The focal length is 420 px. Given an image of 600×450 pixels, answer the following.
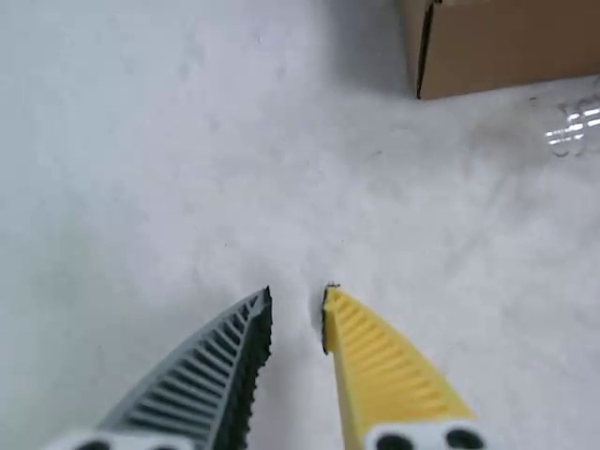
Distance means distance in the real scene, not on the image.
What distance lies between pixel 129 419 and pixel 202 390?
15 mm

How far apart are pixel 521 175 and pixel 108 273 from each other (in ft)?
0.555

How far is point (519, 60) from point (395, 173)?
0.195ft

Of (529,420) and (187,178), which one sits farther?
(187,178)

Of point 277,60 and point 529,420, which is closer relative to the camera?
point 529,420

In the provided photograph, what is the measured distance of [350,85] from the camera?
18.3cm

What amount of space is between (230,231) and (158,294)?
0.038 m

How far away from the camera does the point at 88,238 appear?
18.7 centimetres

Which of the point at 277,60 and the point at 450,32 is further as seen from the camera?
the point at 277,60

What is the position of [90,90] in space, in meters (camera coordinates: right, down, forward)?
(-0.106, -0.068, 0.213)

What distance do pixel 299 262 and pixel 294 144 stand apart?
5.1 cm

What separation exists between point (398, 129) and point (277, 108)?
5.4 cm

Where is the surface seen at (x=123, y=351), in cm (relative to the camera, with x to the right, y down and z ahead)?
(-7.1, 4.9, 16.8)

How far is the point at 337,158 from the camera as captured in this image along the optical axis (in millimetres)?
174

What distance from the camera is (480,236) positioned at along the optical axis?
154 millimetres

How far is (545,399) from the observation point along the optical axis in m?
0.136

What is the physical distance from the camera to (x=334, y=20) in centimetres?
19.5

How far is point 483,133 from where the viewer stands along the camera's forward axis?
0.165m

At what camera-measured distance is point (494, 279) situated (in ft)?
0.489

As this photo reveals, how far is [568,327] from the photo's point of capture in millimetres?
140

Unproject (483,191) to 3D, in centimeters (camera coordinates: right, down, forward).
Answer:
(6.8, -1.3, 15.8)
